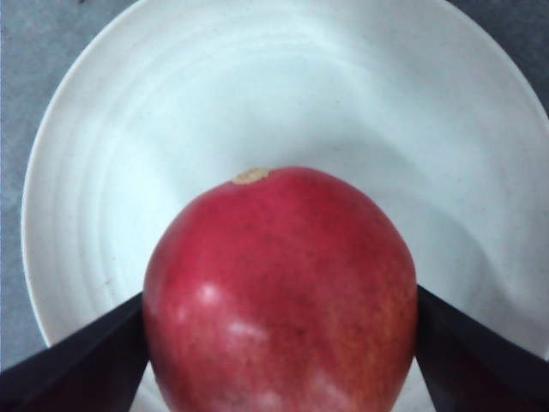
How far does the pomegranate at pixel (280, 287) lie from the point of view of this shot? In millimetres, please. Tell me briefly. Roughly 83 mm from the viewpoint.
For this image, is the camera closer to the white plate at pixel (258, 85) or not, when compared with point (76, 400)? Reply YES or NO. NO
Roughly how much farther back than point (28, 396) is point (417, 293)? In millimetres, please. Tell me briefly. Looks like 44 mm.
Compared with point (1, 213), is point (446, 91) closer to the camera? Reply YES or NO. YES
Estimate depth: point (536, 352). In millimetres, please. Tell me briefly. 146 mm from the camera.
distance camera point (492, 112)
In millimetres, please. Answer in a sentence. The camera is 137 mm from point (492, 112).
